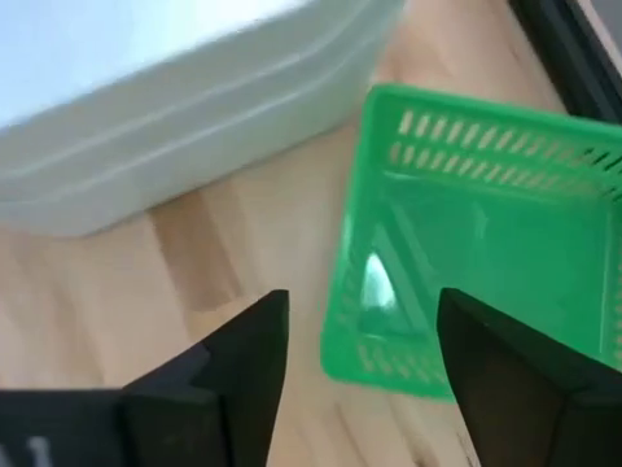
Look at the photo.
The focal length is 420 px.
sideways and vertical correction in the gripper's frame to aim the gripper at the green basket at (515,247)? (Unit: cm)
8.8cm to the right; 2.6cm down
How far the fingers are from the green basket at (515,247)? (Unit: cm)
14.0cm
